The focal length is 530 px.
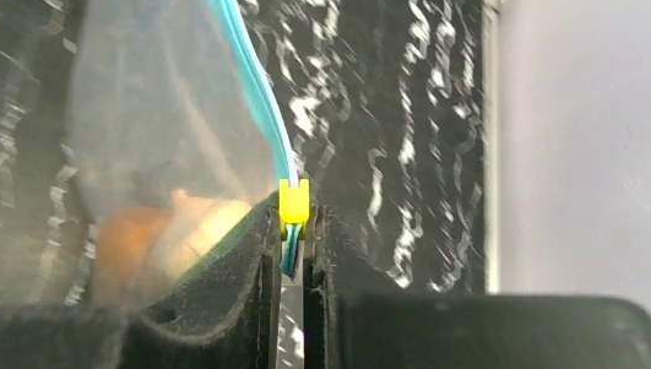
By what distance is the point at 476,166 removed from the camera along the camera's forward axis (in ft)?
2.028

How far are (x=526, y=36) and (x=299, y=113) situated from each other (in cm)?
35.6

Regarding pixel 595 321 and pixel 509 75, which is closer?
pixel 595 321

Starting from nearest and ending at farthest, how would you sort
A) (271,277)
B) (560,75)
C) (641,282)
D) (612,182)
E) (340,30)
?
(271,277)
(641,282)
(612,182)
(340,30)
(560,75)

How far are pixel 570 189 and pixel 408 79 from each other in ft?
0.698

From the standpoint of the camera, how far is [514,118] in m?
0.664

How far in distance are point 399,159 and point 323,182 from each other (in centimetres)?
9.7

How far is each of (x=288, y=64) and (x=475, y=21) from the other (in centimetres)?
28.6

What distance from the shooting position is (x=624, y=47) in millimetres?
549

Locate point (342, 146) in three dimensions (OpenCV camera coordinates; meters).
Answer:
(0.018, -0.039, 0.543)

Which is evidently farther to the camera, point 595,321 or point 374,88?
point 374,88

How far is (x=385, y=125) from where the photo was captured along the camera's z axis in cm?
57.4

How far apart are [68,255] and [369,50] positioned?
366mm

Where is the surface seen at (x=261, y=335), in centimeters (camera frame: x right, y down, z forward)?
(-1.0, 2.5, 8.9)

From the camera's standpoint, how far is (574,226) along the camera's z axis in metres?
0.555

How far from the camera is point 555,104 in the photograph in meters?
0.616

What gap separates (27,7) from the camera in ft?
1.432

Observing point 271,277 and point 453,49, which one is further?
point 453,49

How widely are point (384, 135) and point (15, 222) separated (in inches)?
13.82

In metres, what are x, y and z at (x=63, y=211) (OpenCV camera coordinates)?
(-0.204, 0.021, 0.415)

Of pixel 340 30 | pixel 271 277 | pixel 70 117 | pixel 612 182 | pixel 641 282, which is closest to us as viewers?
pixel 271 277

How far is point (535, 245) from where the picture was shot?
1.956 ft

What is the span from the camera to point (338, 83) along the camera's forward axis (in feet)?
1.834
